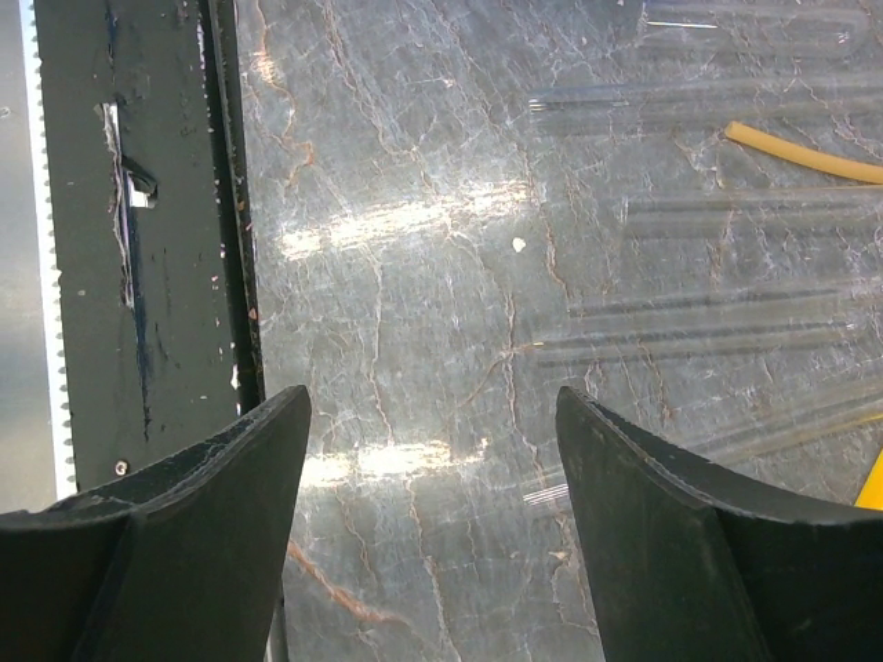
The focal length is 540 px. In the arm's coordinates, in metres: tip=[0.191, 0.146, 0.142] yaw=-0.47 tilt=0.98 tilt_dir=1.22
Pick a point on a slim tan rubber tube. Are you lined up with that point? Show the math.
Slim tan rubber tube: pixel (829, 164)
Where the gripper would land if it went straight down: (480, 398)
Gap right in the picture ≈ 0.168 m
Gap up in the picture ≈ 0.109 m
Picture right, in the arm's axes = (cos(yaw), sin(yaw)) = (cos(-0.47), sin(-0.47)) = (0.892, -0.453)
Picture up, in the arm's axes = (-sin(yaw), cos(yaw)) = (0.453, 0.892)
Move = gap right × picture right + gap up × picture up = 0.168 × (0.892, -0.453) + 0.109 × (0.453, 0.892) = (0.199, 0.021) m
Target = tip + move = (0.191, 0.146) + (0.199, 0.021) = (0.390, 0.167) m
Length of the move = √(0.199² + 0.021²) = 0.200 m
Lined up (within 0.02 m)? 0.200 ≥ 0.02, so no
